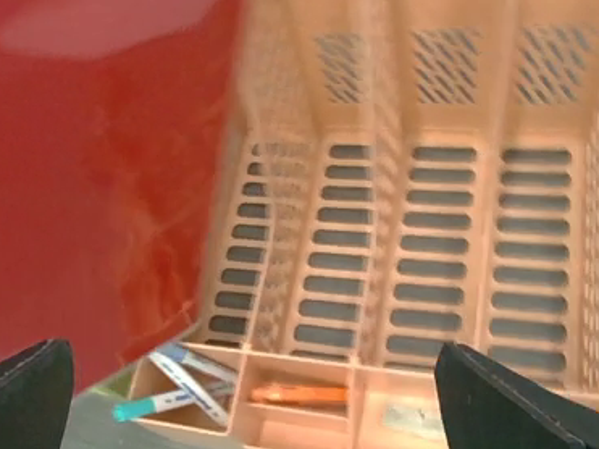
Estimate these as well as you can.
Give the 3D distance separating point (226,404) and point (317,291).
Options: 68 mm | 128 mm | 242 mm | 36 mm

128 mm

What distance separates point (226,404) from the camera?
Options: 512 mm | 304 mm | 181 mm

512 mm

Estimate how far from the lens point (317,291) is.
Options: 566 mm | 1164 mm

566 mm

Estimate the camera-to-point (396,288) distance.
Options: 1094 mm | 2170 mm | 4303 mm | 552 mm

552 mm

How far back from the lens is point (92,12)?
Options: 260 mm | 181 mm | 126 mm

260 mm

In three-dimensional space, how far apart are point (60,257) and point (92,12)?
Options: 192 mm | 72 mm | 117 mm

117 mm

